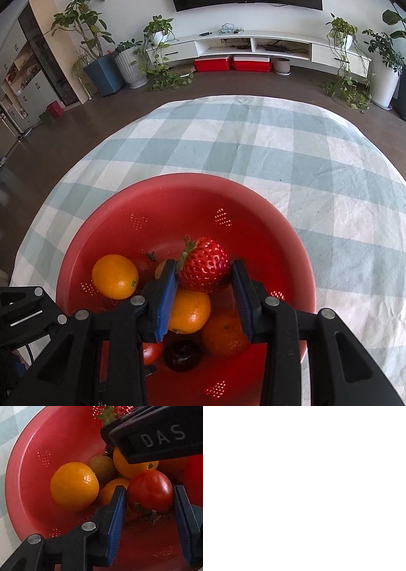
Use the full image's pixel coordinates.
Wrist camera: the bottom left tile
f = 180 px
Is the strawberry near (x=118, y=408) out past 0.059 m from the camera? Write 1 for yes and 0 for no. 1
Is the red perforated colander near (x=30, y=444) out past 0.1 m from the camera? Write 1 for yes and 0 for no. 1
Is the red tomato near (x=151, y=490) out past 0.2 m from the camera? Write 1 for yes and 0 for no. 0
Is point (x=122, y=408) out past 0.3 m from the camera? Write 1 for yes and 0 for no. 0
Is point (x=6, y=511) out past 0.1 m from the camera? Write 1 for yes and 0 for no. 1
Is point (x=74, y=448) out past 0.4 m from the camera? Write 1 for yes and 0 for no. 0
